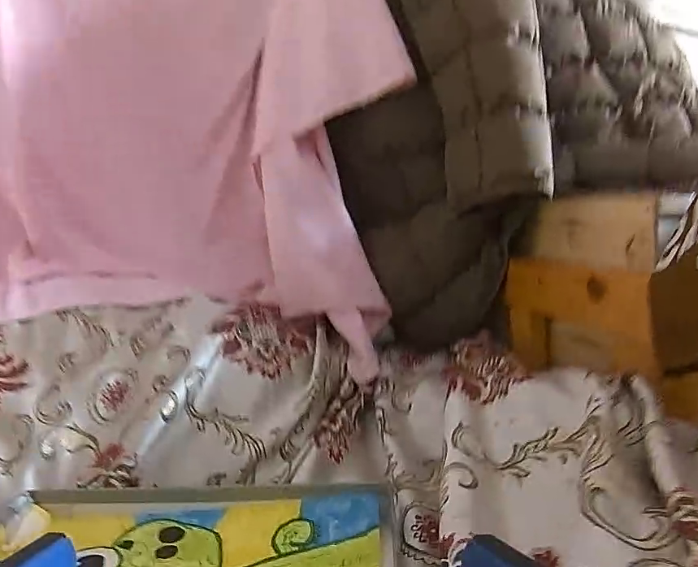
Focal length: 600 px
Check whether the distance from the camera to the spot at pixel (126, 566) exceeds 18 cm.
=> Yes
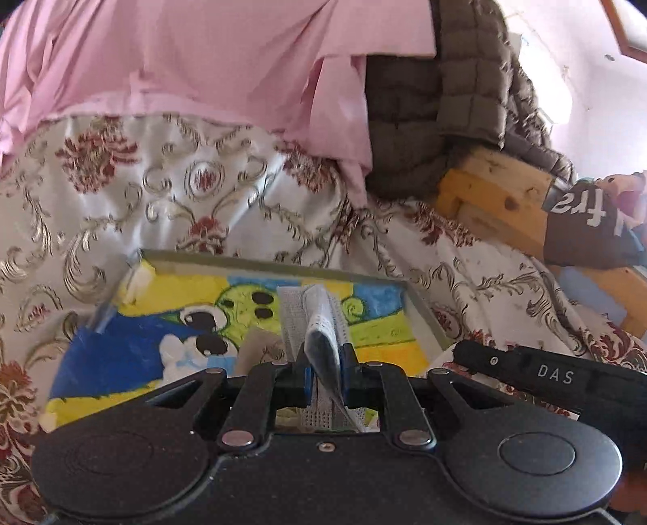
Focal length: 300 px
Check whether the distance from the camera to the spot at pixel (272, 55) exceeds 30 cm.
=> Yes
